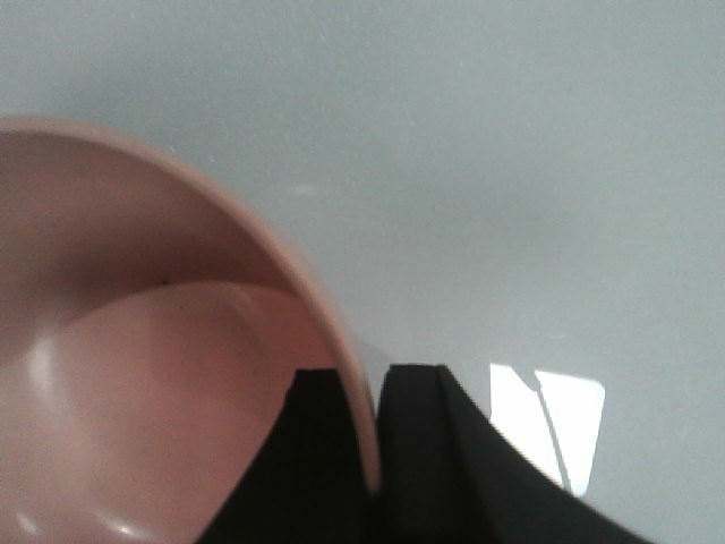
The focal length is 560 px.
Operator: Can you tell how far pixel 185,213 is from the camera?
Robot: 14.1 cm
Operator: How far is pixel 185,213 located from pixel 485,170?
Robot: 10.6 cm
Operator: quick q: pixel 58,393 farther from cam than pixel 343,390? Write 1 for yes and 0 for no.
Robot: 1
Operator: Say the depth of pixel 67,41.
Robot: 21.7 cm
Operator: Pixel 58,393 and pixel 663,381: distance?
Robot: 19.3 cm
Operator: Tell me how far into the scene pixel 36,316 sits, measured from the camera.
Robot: 15.5 cm
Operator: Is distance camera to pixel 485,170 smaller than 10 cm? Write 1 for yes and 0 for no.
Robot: 0
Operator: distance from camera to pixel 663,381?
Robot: 19.4 cm
